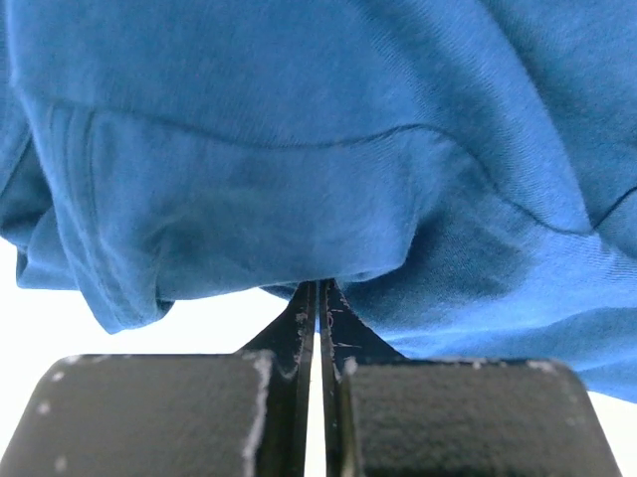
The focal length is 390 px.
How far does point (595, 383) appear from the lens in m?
0.172

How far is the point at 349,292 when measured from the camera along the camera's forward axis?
0.467 ft

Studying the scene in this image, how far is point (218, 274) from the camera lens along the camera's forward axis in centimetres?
12.3

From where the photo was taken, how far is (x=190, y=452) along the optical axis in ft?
0.093

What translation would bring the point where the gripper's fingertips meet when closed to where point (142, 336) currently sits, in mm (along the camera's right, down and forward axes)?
(-75, 25, 18)

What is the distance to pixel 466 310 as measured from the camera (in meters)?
0.130

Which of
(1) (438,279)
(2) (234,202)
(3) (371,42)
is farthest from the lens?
(1) (438,279)

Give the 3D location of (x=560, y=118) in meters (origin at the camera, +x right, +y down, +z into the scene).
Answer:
(0.070, -0.034, 0.109)

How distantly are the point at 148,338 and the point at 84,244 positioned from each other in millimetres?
70

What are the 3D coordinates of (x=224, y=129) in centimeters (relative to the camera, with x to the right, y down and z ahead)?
(-2.4, -2.7, 9.7)

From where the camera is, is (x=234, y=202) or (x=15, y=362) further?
(x=15, y=362)

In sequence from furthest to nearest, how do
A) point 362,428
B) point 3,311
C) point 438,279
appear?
point 3,311 > point 438,279 > point 362,428

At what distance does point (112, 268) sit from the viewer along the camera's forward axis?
0.115m

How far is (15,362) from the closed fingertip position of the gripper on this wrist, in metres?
0.141

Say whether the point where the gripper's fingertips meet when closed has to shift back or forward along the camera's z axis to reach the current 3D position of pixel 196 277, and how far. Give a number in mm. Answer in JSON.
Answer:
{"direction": "back", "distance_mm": 25}

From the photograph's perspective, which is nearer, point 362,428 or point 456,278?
point 362,428

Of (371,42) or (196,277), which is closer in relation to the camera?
(371,42)

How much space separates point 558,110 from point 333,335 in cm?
8.9

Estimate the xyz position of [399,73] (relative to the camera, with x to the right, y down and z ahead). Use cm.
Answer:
(1.9, -4.0, 9.2)

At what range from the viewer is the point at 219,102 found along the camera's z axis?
0.303 feet

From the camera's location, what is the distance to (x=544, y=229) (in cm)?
10.9

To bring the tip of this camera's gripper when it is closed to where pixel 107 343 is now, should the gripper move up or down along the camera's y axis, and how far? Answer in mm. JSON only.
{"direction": "down", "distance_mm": 29}

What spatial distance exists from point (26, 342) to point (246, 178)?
137mm

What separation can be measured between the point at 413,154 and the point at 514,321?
2.89 inches

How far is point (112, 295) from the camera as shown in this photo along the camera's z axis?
12.1 centimetres

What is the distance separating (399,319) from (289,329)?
5.8cm
